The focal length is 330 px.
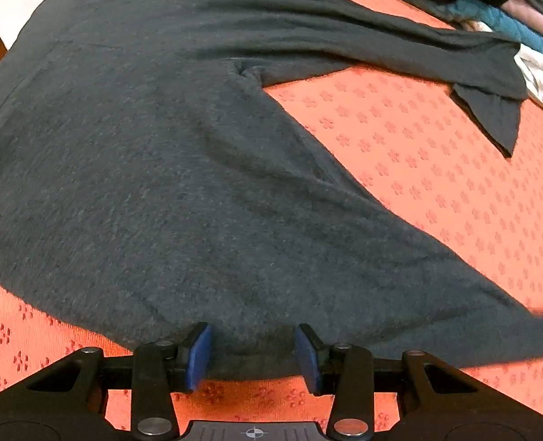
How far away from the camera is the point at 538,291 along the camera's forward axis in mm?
264

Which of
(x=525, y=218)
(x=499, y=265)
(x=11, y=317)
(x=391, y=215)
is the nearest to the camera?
(x=11, y=317)

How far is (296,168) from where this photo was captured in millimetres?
204

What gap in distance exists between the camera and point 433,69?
0.31 m

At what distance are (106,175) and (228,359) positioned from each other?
121 mm

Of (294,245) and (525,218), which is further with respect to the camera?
(525,218)

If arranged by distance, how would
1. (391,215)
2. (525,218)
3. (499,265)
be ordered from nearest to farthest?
(391,215)
(499,265)
(525,218)

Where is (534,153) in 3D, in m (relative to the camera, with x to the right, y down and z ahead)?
(0.369, -0.102, 0.357)

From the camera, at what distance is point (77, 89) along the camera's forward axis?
0.600ft

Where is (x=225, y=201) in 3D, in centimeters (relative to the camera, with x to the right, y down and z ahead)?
(-2.6, -1.1, 18.8)

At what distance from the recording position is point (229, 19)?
0.25 metres

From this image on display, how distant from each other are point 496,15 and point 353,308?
513 mm

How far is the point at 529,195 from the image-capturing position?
31.4 centimetres

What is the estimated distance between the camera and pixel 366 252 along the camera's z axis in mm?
199

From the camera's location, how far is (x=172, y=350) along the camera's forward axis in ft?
0.33

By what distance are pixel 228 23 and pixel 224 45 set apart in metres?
0.04

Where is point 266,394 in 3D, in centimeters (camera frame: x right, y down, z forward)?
(-0.2, 9.3, 16.5)

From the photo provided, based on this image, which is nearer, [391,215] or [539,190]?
[391,215]

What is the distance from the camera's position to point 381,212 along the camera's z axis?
205 mm

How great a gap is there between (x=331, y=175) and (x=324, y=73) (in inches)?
4.19

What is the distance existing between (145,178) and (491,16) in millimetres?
541

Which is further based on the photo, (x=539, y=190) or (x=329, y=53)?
(x=539, y=190)

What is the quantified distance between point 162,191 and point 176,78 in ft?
0.28
